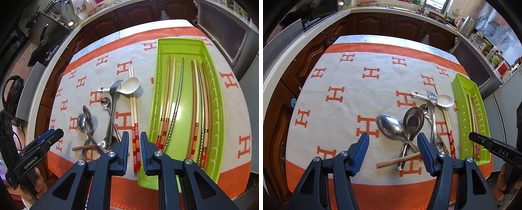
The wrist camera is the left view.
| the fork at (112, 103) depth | 22.5 centimetres. |
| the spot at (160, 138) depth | 16.4 centimetres. |
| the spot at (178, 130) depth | 16.3 centimetres. |
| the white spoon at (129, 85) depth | 21.6 centimetres. |
